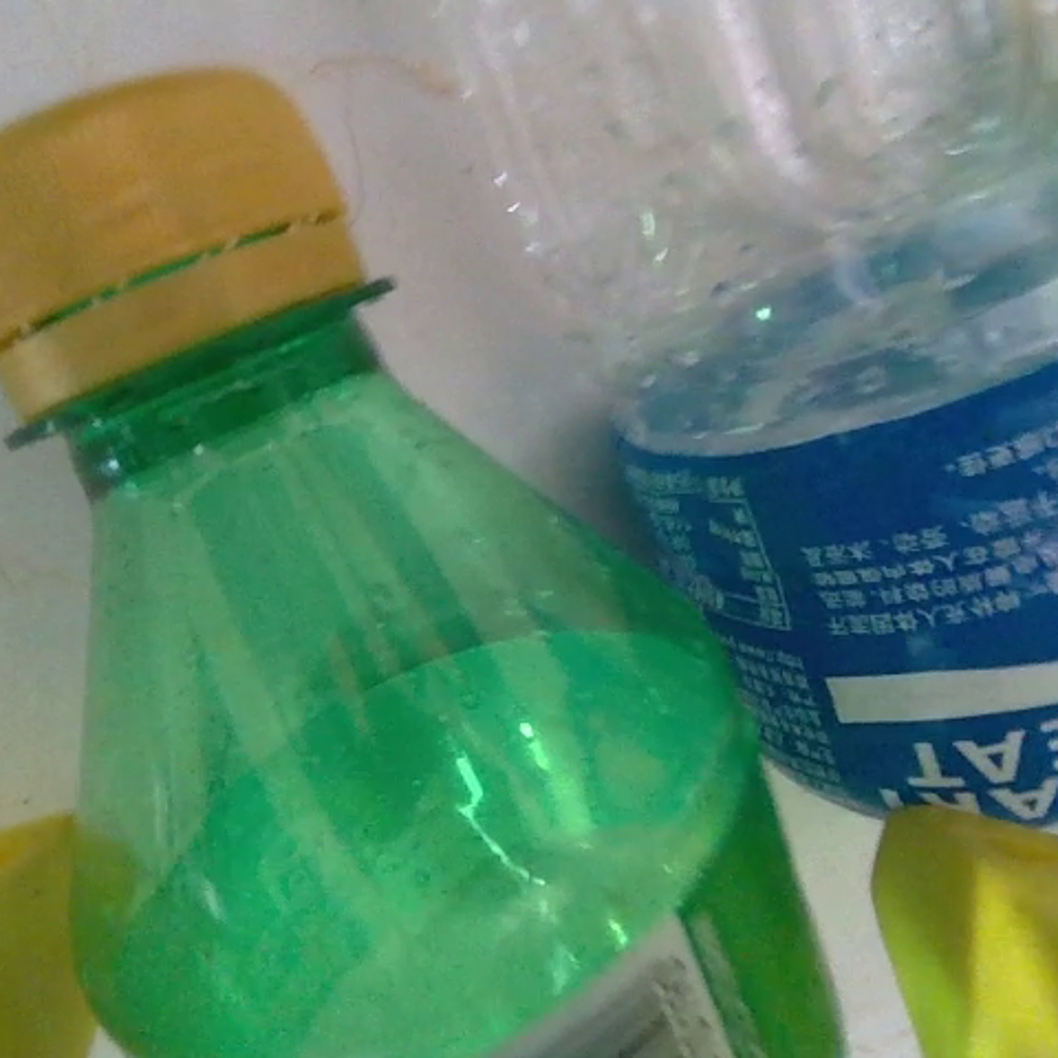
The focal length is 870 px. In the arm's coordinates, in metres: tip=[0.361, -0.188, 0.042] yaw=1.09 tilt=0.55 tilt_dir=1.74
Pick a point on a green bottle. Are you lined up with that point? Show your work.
Green bottle: pixel (417, 750)
Going straight down, the gripper lands at: (498, 850)
Error right in the image ~ -0.019 m
Error up in the image ~ 0.026 m
Image right, in the arm's axes = (cos(yaw), sin(yaw)) = (cos(1.09), sin(1.09)) = (0.462, 0.887)
Image up, in the arm's axes = (-sin(yaw), cos(yaw)) = (-0.887, 0.462)
Move = error right * image right + error up * image up = -0.019 * (0.462, 0.887) + 0.026 * (-0.887, 0.462) = (-0.032, -0.005) m
Goal = tip + move = (0.361, -0.188) + (-0.032, -0.005) = (0.329, -0.193) m
Distance to move = sqrt((-0.032)**2 + (-0.005)**2) = 0.032 m
Lined up (within 0.02 m)? 0.032 >= 0.02, so no
